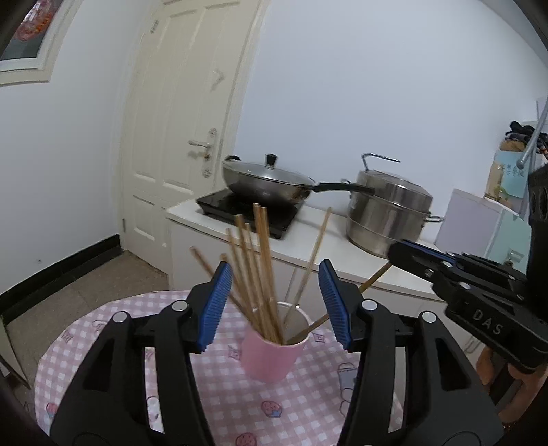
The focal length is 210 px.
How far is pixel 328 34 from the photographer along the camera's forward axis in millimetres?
717

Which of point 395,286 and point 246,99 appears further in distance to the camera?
point 246,99

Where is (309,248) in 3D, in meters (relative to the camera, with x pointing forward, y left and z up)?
(0.551, -0.089, -0.097)

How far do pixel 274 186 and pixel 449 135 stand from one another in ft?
2.869

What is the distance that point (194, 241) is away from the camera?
55.9 cm

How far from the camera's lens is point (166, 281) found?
1.292 meters

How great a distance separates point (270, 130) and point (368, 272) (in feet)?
2.378

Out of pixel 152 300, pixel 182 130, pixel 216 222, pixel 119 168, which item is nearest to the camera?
pixel 152 300

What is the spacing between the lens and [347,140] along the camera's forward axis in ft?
2.773

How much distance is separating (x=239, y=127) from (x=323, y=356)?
0.960m

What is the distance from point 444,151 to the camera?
72.6 centimetres

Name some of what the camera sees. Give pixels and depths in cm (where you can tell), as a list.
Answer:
- white counter (343, 261): 52.1 cm
- steel steamer pot (387, 213): 54.5 cm
- black induction hob (247, 213): 58.5 cm
- pink checked tablecloth (77, 357)
- lidded wok (267, 182): 57.5 cm
- pink cup (272, 357): 21.1 cm

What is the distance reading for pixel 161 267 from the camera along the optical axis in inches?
53.41

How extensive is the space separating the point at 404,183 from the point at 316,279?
1.250 feet

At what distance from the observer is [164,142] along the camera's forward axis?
1.083m

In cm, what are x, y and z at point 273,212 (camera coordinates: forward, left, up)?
(63.7, 0.7, -0.2)

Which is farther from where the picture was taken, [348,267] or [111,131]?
[111,131]

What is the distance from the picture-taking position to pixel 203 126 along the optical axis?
39.00 inches
